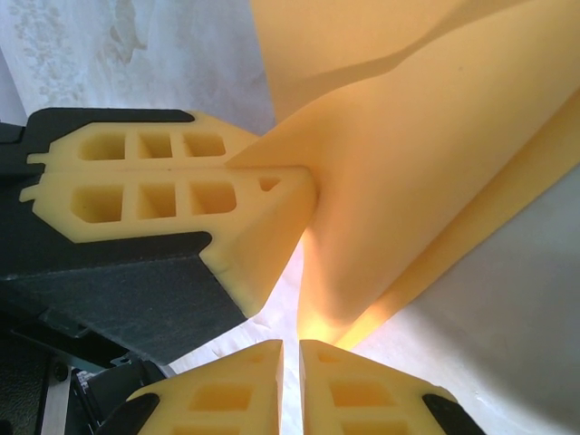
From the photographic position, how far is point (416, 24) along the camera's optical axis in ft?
0.220

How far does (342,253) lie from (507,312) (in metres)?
0.040

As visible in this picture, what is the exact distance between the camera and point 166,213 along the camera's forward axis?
83 millimetres

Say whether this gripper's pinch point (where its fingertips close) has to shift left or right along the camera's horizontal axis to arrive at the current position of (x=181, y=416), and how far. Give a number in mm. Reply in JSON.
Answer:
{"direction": "left", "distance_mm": 18}

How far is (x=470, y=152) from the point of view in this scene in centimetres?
6.4

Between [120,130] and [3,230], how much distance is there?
0.118ft

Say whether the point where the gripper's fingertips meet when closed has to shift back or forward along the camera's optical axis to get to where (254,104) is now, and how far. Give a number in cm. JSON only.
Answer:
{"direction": "forward", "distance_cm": 1.8}

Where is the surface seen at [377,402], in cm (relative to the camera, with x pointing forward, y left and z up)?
(7.0, -1.7, -3.6)

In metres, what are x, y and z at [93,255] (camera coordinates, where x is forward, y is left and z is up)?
(0.064, 0.036, -0.006)

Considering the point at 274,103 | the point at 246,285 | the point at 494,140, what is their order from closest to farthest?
the point at 494,140 → the point at 246,285 → the point at 274,103

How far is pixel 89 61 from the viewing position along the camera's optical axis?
0.724ft

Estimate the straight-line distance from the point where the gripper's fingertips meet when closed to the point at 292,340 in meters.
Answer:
0.055

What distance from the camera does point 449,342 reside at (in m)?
0.085

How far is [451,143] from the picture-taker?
0.066 metres

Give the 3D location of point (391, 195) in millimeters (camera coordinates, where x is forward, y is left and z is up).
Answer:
(80, -23, 6)

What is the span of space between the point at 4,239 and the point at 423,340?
9.4 cm

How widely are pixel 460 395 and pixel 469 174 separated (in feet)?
0.187

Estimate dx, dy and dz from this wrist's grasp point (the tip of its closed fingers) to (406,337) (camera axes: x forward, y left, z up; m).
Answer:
(0.002, -0.030, 0.004)

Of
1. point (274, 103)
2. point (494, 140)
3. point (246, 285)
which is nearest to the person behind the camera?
point (494, 140)

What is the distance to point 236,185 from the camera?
3.26 inches

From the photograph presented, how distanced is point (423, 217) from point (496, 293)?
2.1 cm

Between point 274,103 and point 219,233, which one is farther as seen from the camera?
point 274,103

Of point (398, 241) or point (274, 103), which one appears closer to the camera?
point (398, 241)

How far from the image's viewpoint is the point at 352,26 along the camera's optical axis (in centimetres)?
7.7

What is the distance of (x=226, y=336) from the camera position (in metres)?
0.201

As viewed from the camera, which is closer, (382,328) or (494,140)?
(494,140)

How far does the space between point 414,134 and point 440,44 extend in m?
0.016
